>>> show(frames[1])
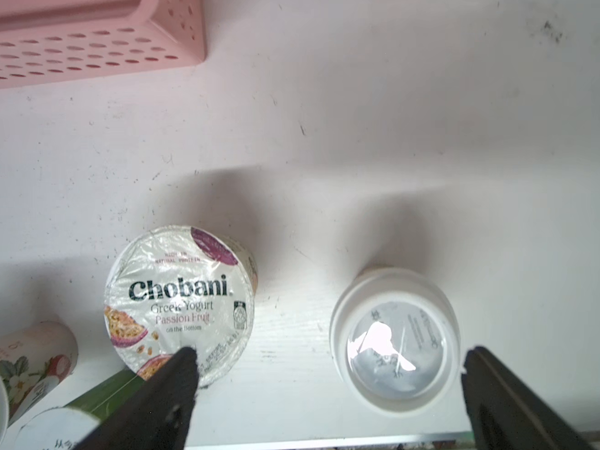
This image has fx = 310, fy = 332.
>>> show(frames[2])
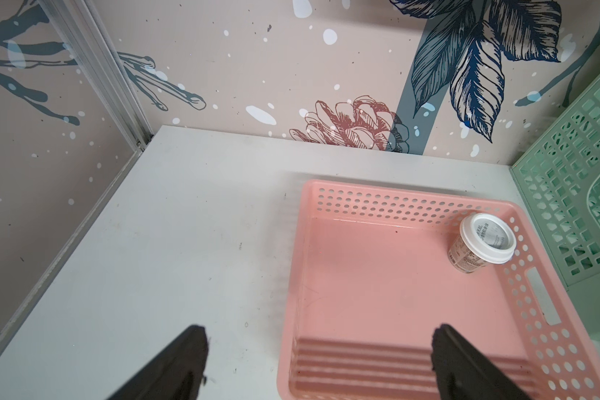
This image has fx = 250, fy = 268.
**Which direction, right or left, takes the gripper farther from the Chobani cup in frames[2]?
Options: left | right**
left

